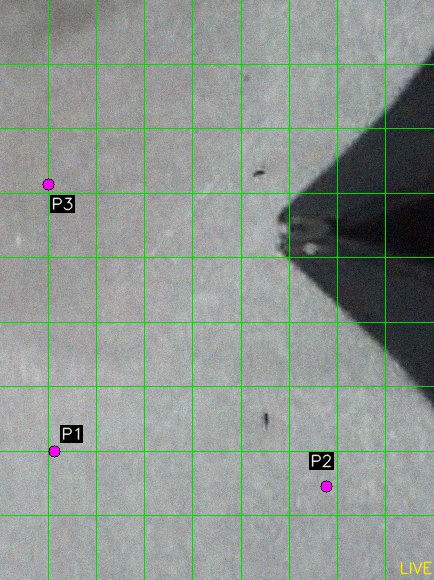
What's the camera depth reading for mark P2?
0.27 meters
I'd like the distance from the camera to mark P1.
0.36 meters
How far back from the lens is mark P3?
0.35 meters
